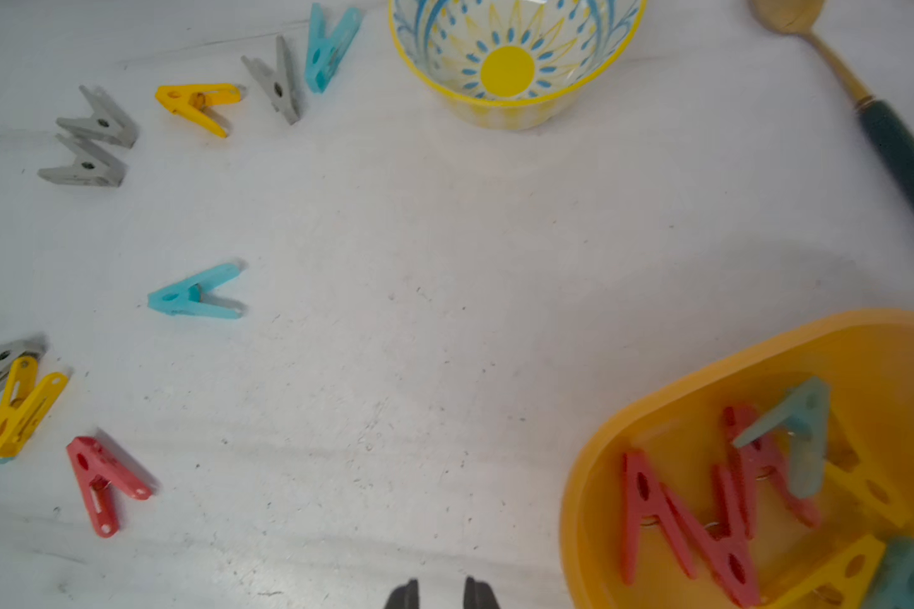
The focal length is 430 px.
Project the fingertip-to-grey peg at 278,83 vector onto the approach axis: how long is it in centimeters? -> 26.8
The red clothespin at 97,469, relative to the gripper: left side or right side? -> left
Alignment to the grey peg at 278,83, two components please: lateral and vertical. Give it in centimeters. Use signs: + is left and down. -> 11.4, -11.9
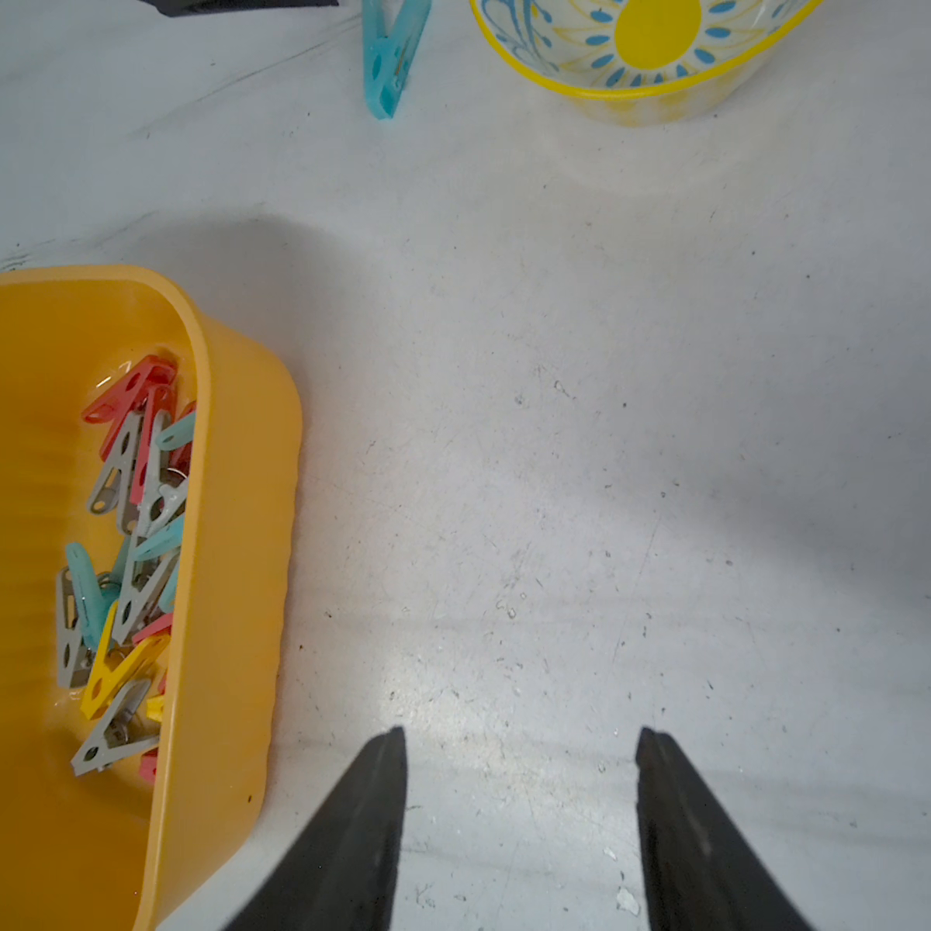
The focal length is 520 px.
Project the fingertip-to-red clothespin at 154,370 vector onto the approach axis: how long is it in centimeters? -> 19.1
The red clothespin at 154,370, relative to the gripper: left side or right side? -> left
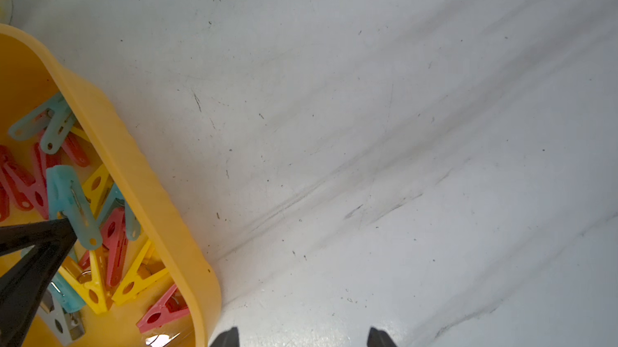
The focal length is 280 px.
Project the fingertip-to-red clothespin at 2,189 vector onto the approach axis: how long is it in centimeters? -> 13.4
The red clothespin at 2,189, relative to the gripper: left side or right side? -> left
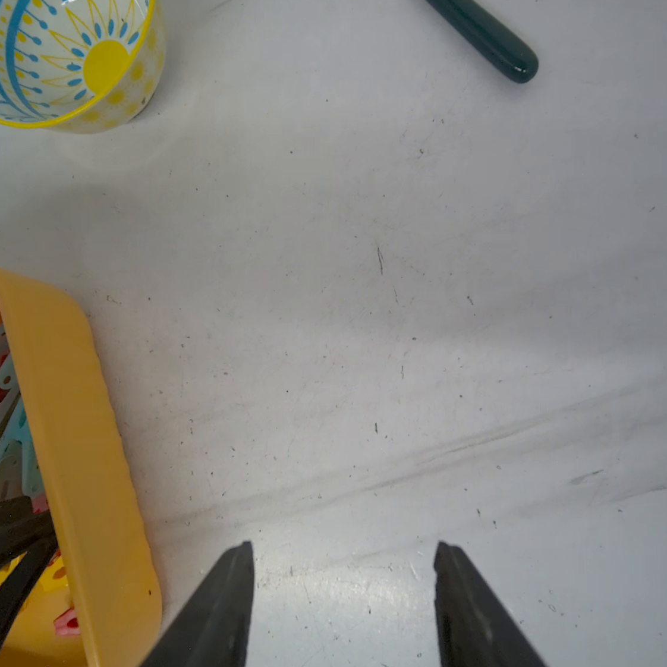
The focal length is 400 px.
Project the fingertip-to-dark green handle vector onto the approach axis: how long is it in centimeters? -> 18.3
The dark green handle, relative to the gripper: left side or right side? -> right
